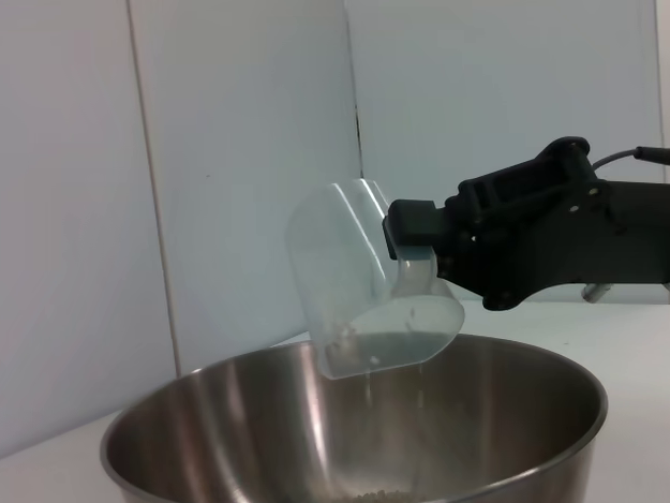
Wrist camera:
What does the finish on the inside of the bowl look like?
Smooth, shiny metal with streaky reflections
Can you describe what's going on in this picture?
A black robotic arm or gripper reaches in from the right, holding a clear plastic scoop over a large shiny metal bowl. Some grainy material is just visible at the bottom of the bowl. The bowl stands on a white surface with plain pale panels behind it.
Point (562, 234) is how far from the camera in centimetres?
33.1
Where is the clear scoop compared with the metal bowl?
The clear scoop is held above the metal bowl, tilted over its opening.
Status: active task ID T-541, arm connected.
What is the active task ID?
The active task ID is T-541.
Point (38, 213) further away than the bowl at (496, 424)? Write 1 for yes and 0 for no.
1
